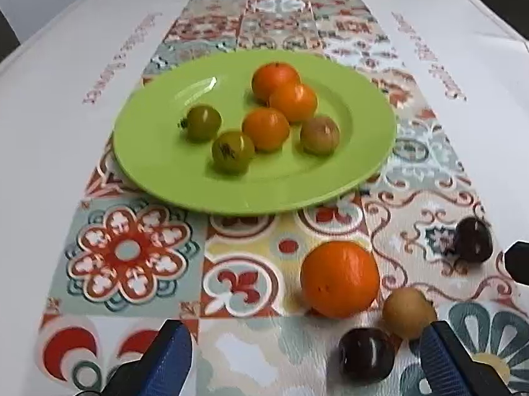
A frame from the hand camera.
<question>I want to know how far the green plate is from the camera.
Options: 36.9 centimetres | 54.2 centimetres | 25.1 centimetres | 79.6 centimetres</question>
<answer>25.1 centimetres</answer>
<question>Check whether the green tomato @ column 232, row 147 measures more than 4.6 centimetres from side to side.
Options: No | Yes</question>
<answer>No</answer>
